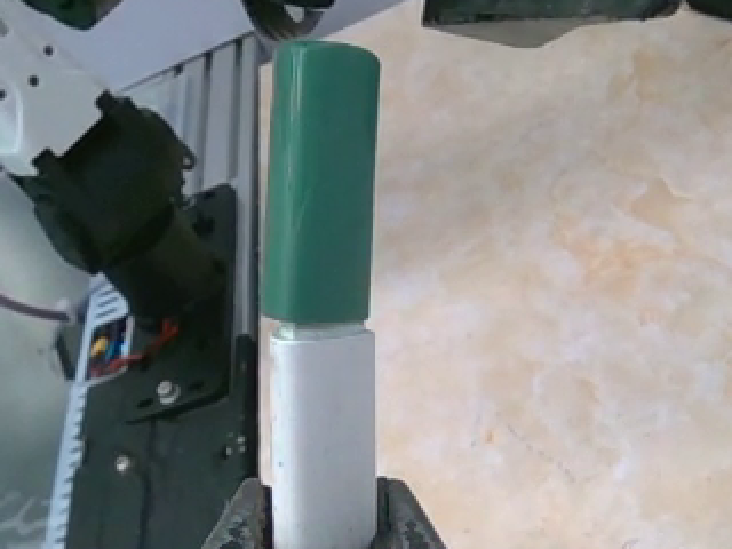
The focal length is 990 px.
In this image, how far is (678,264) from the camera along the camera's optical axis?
1.664 feet

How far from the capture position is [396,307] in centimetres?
57.2

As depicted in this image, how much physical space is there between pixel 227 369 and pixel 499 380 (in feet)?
0.560

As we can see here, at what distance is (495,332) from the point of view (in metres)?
0.528

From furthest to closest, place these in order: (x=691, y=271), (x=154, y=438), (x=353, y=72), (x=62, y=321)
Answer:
(x=62, y=321), (x=154, y=438), (x=691, y=271), (x=353, y=72)

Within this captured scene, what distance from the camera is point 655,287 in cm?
50.3

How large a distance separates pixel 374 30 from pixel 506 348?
0.368 m

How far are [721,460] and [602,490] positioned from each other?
52mm

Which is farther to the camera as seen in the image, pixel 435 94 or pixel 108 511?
pixel 435 94

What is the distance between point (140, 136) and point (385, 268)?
16.1 cm

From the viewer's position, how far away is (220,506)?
51.8 centimetres

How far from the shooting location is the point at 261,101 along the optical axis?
789mm

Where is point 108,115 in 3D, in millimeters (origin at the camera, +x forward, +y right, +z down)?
(553, -142, -86)

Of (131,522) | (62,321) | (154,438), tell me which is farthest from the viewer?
(62,321)

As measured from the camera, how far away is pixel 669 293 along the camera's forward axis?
0.496 metres

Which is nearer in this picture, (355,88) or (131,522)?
(355,88)

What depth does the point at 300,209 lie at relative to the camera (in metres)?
0.111

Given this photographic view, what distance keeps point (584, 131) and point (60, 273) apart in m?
0.393

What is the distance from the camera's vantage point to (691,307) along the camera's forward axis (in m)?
0.484

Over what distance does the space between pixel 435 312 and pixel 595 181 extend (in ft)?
0.392

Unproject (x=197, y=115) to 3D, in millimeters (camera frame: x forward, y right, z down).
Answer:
(818, -137, -127)

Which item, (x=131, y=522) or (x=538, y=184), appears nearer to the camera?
(x=131, y=522)

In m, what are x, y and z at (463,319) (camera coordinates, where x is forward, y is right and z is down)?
(0.545, 0.053, 0.025)
